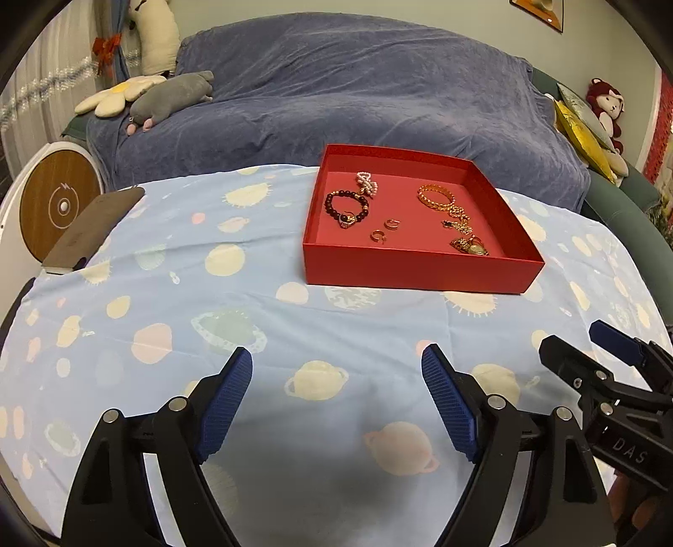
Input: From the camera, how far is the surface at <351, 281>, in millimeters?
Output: 236 mm
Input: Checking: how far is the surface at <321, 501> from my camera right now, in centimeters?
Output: 12.2 cm
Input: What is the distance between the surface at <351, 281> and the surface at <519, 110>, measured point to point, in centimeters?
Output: 139.2 cm
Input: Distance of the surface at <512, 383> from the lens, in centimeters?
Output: 17.7 cm
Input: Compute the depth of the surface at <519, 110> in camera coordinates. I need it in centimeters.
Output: 85.2 cm
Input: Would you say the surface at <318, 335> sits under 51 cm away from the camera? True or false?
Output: True
